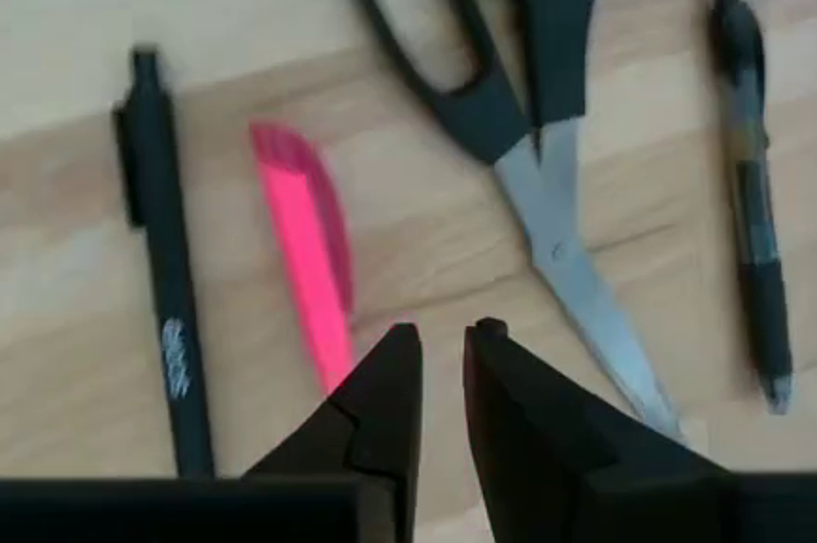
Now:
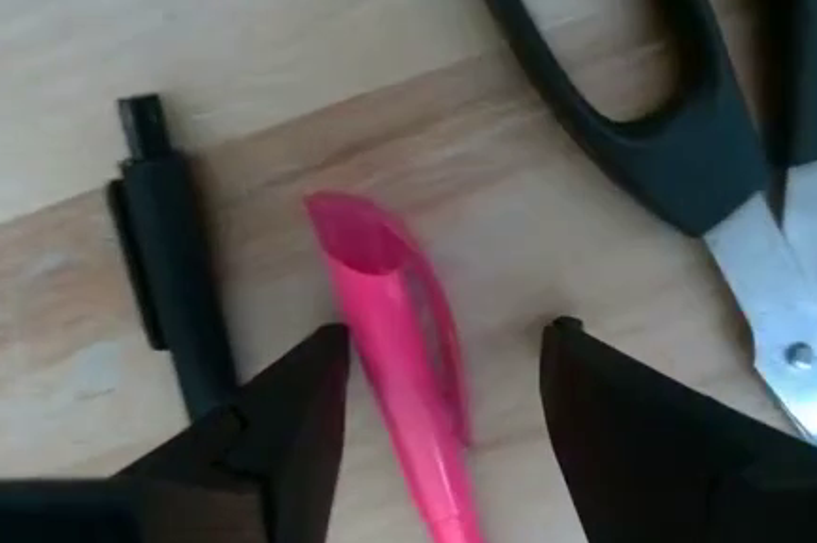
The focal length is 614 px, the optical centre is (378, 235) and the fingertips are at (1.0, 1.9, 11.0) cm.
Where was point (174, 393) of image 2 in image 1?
[140, 268]
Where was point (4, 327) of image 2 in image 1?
[13, 213]
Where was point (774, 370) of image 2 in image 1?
[547, 268]
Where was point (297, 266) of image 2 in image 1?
[236, 176]
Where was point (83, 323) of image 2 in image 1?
[77, 212]
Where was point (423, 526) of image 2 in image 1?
[313, 368]
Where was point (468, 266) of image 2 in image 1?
[355, 183]
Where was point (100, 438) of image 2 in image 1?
[80, 306]
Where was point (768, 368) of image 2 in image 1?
[544, 267]
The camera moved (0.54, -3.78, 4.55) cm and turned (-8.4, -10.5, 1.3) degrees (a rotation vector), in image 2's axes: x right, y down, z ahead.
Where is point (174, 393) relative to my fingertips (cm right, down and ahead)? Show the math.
Match in image 1: (140, 268)
Lens distortion: small
With the camera's turn undone = (140, 268) rotated by (8.4, 10.5, -1.3) degrees = (262, 182)
Parallax in y = 182 − 393 = -211 px
Pixels from centre = 182 − 235 = -53 px
Depth = (focal length × move down − pixels from centre × move ahead) / parallax = (614 × (-3.78) − (-53) × 4.55) / (-211) = (-2320.92 − (-241.15)) / (-211) = -2079.77 / (-211) = 9.9 cm
Right of the camera = (x − centre x) × depth / focal length = (174 − 378) × 9.9 / 614 = -3.3 cm
Down from the camera = (y − centre y) × depth / focal length = (393 − 235) × 9.9 / 614 = 2.5 cm
Offset = (right, down, depth) − fingertips = (-3.3, 2.5, 9.9) − (1.0, 1.9, 11.0) = (-4.3, 0.6, -1.1) cm
Between the fingers? maybe
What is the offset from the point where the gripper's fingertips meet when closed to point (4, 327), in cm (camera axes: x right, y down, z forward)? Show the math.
Match in image 1: (13, 213)
Lens distortion: small
With the camera's turn undone = (13, 213) rotated by (8.4, 10.5, -1.3) degrees = (147, 134)
Parallax in y = 134 − 327 = -193 px
Pixels from centre = 134 − 235 = -101 px
Depth = (focal length × move down − pixels from centre × move ahead) / parallax = (614 × (-3.78) − (-101) × 4.55) / (-193) = (-2320.92 − (-459.55)) / (-193) = -1861.37 / (-193) = 9.6 cm
Right of the camera = (x − centre x) × depth / focal length = (4 − 378) × 9.6 / 614 = -5.8 cm
Down from the camera = (y − centre y) × depth / focal length = (327 − 235) × 9.6 / 614 = 1.4 cm
Offset = (right, down, depth) − fingertips = (-5.8, 1.4, 9.6) − (1.0, 1.9, 11.0) = (-6.8, -0.5, -1.4) cm
Between the fingers? no
